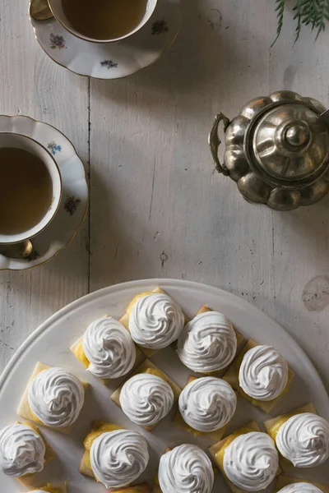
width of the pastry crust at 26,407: 0.055 meters
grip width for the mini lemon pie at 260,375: 0.055 meters
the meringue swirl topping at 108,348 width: 0.054 meters
